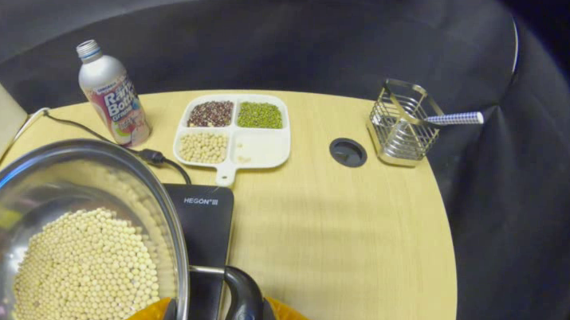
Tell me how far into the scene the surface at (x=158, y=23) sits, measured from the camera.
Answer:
The surface at (x=158, y=23) sits about 39.6 centimeters away.
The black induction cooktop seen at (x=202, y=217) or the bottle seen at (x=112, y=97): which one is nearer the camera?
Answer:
It looks like the black induction cooktop is nearer.
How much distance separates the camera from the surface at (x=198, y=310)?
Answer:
I'd estimate 16.1 centimeters.
